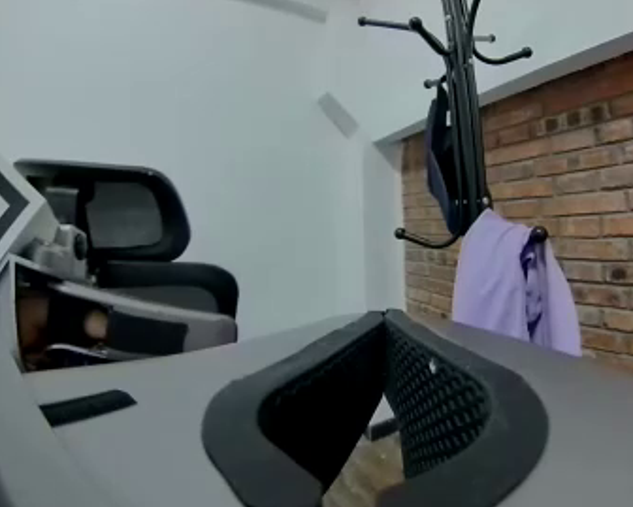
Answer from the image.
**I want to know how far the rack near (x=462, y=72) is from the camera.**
I'd say 0.368 meters.

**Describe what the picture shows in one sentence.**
A room with a pale wall and a brick wall, with a black coat stand holding a lavender garment, a dark office chair on the left, and black parts with a textured surface in the foreground.

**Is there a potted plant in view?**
No, there isn't.

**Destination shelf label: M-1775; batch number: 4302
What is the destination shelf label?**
M-1775

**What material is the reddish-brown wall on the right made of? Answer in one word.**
Brick

